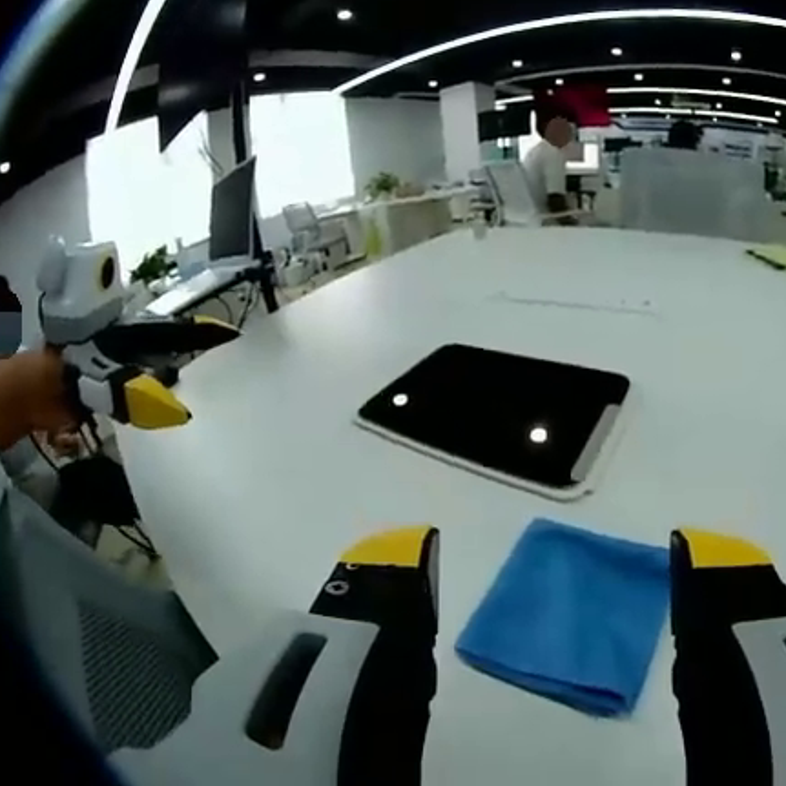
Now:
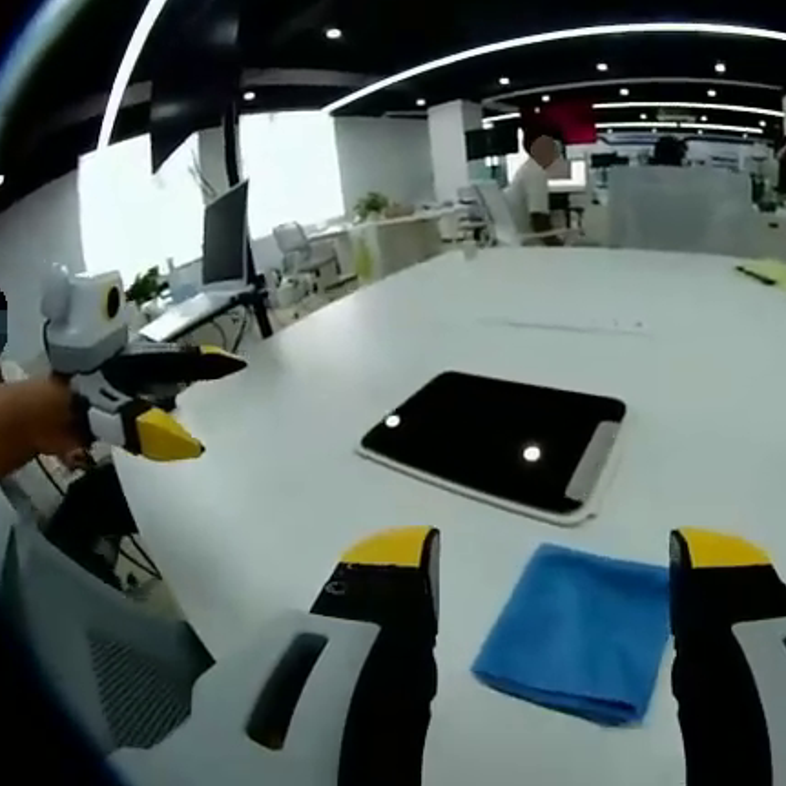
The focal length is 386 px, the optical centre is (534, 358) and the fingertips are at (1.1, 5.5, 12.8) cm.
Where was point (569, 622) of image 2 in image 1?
[561, 601]
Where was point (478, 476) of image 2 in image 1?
[477, 449]
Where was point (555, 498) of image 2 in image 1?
[554, 474]
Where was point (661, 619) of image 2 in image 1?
[659, 605]
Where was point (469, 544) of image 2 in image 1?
[465, 517]
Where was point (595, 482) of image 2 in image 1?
[595, 457]
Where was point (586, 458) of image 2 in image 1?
[591, 441]
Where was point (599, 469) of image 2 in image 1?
[599, 445]
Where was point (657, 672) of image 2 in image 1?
[651, 658]
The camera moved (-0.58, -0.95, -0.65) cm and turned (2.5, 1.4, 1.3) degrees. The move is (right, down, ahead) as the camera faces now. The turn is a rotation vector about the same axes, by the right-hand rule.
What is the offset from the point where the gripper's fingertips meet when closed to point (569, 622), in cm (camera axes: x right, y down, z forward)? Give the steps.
In image 1: (561, 601)
Lens distortion: too large to triangulate
Estimated depth ~ 17.8 cm
Right of the camera ~ 2.0 cm
Down from the camera ~ 14.8 cm
Offset = (right, down, depth) - fingertips = (2.0, 14.8, 17.8) - (1.1, 5.5, 12.8) = (0.9, 9.3, 5.0) cm
Would the fingertips close on that exact spot? no
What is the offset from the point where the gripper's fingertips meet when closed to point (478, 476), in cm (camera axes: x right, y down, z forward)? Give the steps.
In image 1: (477, 449)
Lens distortion: small
Corrected for the turn = (477, 449) rotated by (-2.5, -1.4, -1.3) degrees = (469, 469)
Shift in x = 469 - 478 = -9 px, too small to triangulate
Estimated depth ~ 30.3 cm
Right of the camera ~ -4.5 cm
Down from the camera ~ 9.7 cm
Offset = (right, down, depth) - fingertips = (-4.5, 9.7, 30.3) - (1.1, 5.5, 12.8) = (-5.6, 4.2, 17.5) cm
Would the fingertips close on that exact spot? no
